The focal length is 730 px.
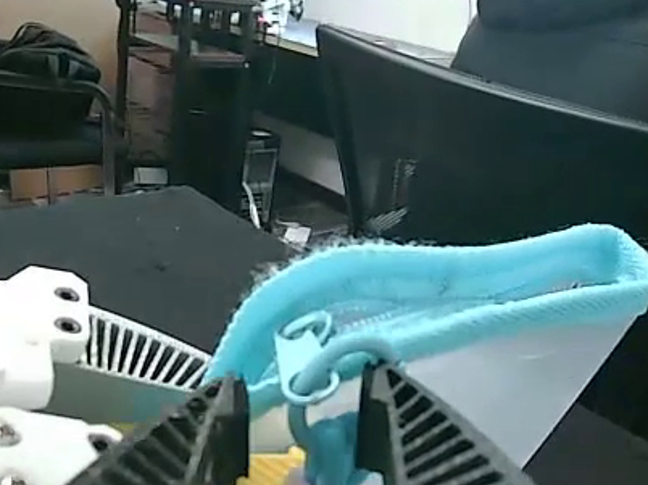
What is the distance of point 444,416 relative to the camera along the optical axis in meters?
0.112

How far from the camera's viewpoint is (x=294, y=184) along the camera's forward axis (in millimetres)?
2418

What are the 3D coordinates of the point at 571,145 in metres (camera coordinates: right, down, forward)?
(0.209, -0.082, 0.629)

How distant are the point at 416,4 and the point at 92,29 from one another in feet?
3.107

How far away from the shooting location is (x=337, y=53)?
80.7 cm

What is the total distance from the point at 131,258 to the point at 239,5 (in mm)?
1474

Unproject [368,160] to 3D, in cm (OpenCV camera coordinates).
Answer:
(5.2, -9.7, 86.3)

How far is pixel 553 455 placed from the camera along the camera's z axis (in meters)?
0.420

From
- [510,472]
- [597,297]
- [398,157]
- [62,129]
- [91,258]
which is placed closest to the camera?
[510,472]

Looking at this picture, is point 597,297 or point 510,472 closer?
point 510,472

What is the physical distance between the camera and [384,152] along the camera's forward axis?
2.716 ft

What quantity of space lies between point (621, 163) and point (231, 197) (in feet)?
5.040

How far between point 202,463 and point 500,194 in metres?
0.632

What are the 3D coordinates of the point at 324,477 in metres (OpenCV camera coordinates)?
(0.000, 0.046, 0.141)

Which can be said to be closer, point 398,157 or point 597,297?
point 597,297

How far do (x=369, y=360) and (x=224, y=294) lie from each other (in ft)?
1.276

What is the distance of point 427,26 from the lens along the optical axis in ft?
7.208

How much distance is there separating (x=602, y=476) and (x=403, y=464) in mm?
355

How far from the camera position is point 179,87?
6.307 feet

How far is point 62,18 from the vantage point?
2.038 m

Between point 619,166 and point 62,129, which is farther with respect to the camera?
point 62,129

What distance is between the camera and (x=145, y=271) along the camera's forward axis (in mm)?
533

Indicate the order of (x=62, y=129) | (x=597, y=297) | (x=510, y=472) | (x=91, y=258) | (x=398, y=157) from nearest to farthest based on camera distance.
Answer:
1. (x=510, y=472)
2. (x=597, y=297)
3. (x=91, y=258)
4. (x=398, y=157)
5. (x=62, y=129)
